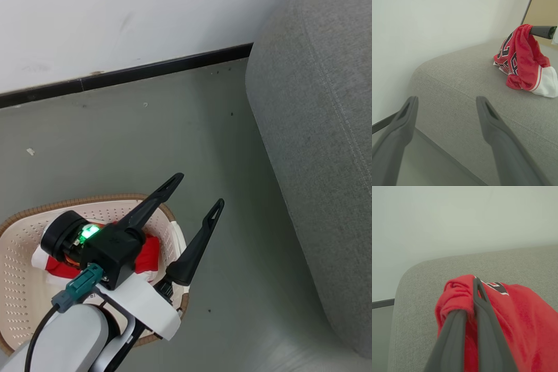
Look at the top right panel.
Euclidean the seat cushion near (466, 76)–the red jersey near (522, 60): 153 millimeters
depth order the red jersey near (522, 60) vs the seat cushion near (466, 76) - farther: The seat cushion
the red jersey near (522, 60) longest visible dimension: 165 millimeters
